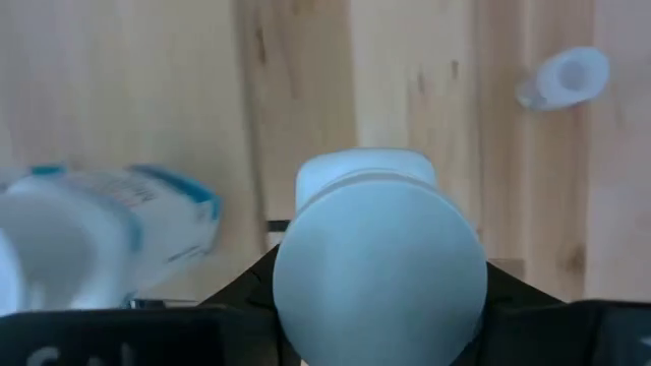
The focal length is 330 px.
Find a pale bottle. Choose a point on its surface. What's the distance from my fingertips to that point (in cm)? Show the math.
Where the fingertips would meet: at (359, 244), depth ≈ 11.0 cm
Pale bottle: at (565, 79), depth ≈ 18.9 cm
Forward = object depth − fingertip depth = 18.9 − 11.0 = 7.9 cm
Right of the fingertips ≈ 12.7 cm
Down from the fingertips ≈ -8.1 cm
Total distance = √(forward² + right² + down²) = √(7.9² + 12.7² + (-8.1)²) = 17.0 cm
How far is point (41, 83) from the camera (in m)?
0.171
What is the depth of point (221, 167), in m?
0.153
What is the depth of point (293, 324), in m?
0.064
